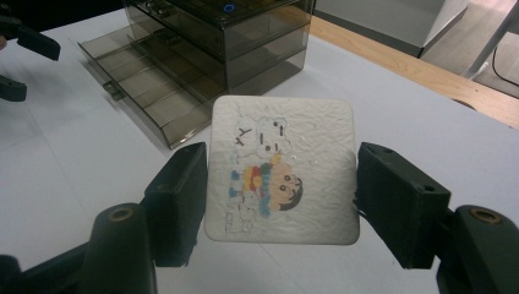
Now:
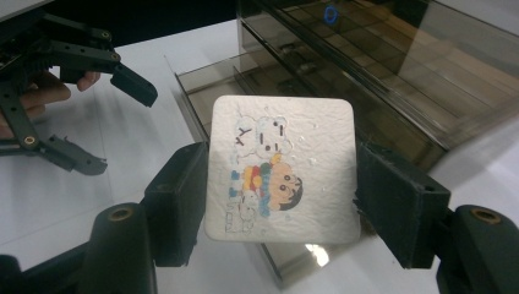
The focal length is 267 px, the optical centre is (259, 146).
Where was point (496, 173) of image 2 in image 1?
[309, 73]
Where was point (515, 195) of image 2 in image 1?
[318, 82]
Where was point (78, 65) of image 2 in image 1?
out of view
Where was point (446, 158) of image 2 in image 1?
[226, 35]
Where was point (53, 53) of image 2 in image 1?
out of view
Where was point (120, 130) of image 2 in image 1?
[38, 91]
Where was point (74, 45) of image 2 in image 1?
out of view
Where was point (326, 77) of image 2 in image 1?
[175, 16]
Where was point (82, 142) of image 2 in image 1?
[3, 103]
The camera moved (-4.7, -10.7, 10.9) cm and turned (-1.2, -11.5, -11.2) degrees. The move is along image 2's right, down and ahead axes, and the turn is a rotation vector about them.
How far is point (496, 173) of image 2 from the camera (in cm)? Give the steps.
Same point in image 1: (309, 73)
Lens distortion: small
Without the rotation = (309, 73) rotated by (1.2, 11.5, 11.2) degrees = (383, 79)
Disparity in x = 383 − 496 = -113 px
Pixels from centre = 383 − 259 = 124 px
Depth = (focal length × move right − pixels from centre × move ahead) ÷ disparity = (267 × (-4.7) − 124 × 10.9) ÷ (-113) = (-1254.9 − 1351.6) ÷ (-113) = -2606.5 ÷ (-113) = 23.1 cm
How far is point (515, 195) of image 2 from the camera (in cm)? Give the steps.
Same point in image 1: (318, 82)
Lens distortion: small
Without the rotation = (318, 82) rotated by (1.2, 11.5, 11.2) degrees = (391, 90)
Disparity in x = 391 − 515 = -124 px
Pixels from centre = 391 − 259 = 132 px
Depth = (focal length × move right − pixels from centre × move ahead) ÷ disparity = (267 × (-4.7) − 132 × 10.9) ÷ (-124) = (-1254.9 − 1438.8) ÷ (-124) = -2693.7 ÷ (-124) = 21.7 cm
